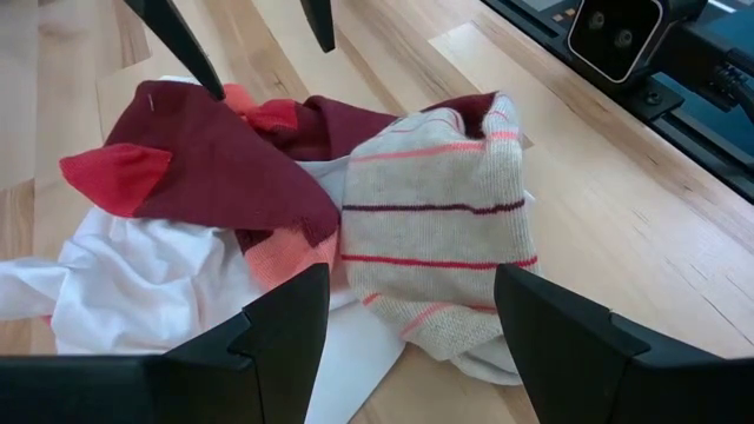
[request] Tell me whether the white garment at (130, 289) is left or right of the end effector.
[reply] left
[request] Tell me the distance from the viewpoint to the white garment at (130, 289). Use cm. Digits only.
[reply] 13
